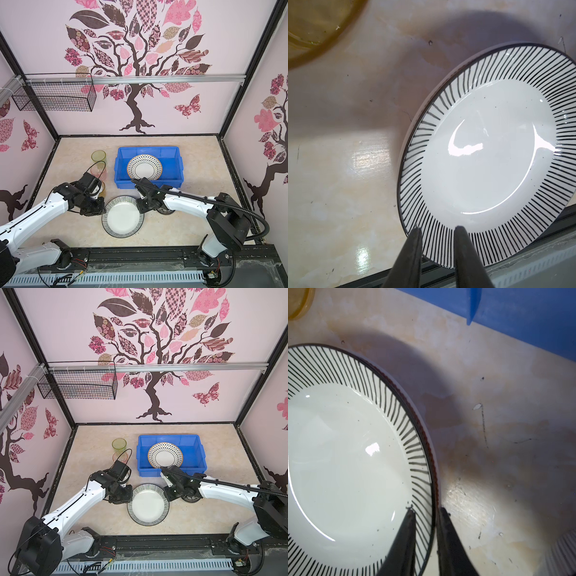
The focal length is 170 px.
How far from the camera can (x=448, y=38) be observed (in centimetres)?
14.4

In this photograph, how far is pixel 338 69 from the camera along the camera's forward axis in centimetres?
12.9

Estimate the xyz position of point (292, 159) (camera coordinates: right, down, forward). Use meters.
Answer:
(-0.112, 0.011, 0.142)

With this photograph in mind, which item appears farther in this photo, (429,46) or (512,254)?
(512,254)

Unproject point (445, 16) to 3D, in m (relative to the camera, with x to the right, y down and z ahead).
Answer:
(0.011, -0.096, 0.138)

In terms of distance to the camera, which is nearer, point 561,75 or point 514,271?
point 561,75

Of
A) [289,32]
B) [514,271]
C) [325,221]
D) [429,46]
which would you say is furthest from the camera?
[514,271]

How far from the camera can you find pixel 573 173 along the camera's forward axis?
0.194m

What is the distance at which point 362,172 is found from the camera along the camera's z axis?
162 millimetres

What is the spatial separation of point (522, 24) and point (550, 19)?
0.109 ft

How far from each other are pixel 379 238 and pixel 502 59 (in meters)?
0.203

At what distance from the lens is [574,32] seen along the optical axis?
0.586ft

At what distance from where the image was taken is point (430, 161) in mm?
163

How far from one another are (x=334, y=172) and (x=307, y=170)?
0.065 feet

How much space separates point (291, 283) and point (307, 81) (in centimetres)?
19.0

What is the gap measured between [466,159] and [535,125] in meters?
0.085

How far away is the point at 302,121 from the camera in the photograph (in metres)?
0.134

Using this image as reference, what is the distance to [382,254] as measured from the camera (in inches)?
7.99

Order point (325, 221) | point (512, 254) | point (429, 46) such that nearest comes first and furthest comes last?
point (429, 46) → point (325, 221) → point (512, 254)

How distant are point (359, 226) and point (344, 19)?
17.1 cm

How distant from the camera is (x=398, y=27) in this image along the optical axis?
0.131 metres

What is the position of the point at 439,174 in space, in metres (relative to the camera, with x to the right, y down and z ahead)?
(0.008, 0.028, 0.172)

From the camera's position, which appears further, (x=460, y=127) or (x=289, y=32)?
(x=460, y=127)
